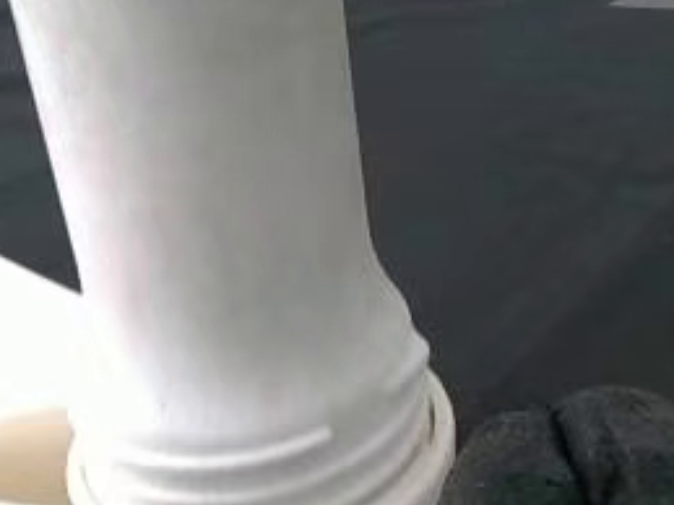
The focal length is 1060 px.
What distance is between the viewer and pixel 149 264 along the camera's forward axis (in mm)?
159

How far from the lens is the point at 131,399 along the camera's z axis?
170 mm

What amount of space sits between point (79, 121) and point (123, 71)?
0.036 feet

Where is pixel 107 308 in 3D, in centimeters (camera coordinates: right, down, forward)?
(-3.4, 0.9, 16.7)

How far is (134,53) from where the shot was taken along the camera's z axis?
146mm

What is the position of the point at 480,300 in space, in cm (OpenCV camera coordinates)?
(4.2, 1.4, 30.9)

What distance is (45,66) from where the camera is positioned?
0.15 m

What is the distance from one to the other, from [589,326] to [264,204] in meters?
0.16

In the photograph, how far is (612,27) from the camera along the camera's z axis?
1.693ft

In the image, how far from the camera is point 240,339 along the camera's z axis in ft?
0.54

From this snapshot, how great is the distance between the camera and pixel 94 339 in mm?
174

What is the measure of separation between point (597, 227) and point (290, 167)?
8.10 inches

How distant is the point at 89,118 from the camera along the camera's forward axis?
152 millimetres

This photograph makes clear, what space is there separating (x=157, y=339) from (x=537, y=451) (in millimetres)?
92

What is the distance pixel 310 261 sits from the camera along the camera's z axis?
6.44 inches

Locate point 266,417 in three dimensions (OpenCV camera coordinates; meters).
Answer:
(-0.011, 0.026, 0.167)
